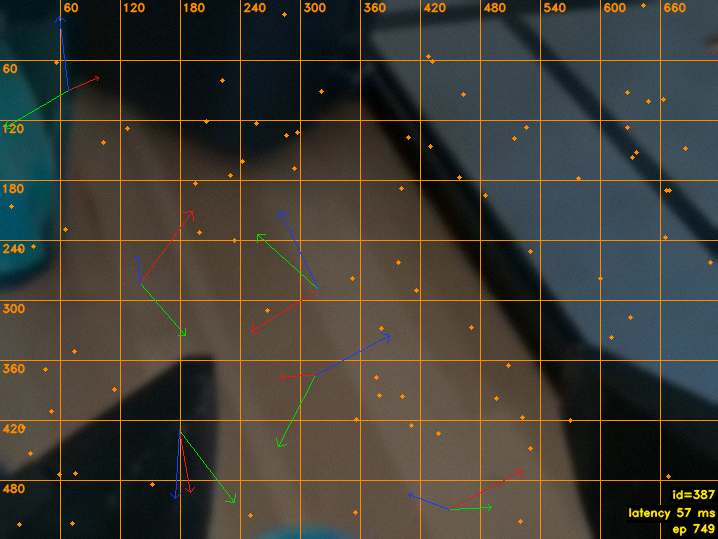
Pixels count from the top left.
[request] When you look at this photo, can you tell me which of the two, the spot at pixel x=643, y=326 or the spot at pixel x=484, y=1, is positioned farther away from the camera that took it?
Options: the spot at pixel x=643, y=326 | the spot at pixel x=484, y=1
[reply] the spot at pixel x=484, y=1
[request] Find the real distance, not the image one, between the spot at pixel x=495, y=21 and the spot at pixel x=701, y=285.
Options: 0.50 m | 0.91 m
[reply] 0.91 m
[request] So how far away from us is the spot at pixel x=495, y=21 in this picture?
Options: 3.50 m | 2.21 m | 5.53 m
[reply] 2.21 m
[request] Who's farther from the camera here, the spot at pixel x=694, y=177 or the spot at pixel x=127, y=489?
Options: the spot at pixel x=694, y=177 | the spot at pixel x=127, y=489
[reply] the spot at pixel x=694, y=177
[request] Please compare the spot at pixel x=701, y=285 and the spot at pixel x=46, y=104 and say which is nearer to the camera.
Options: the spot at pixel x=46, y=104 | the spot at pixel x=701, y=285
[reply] the spot at pixel x=46, y=104
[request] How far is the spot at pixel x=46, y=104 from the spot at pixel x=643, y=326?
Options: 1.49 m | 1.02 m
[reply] 1.49 m
